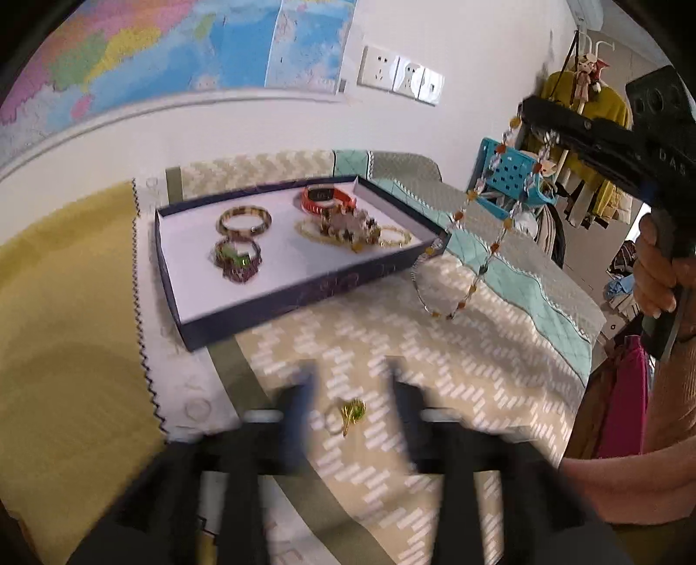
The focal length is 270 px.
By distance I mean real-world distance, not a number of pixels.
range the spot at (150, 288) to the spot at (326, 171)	0.37 metres
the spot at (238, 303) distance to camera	0.16 metres
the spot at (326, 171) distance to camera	0.45 metres
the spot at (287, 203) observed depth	0.33 metres
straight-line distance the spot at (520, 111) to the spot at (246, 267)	0.24 metres
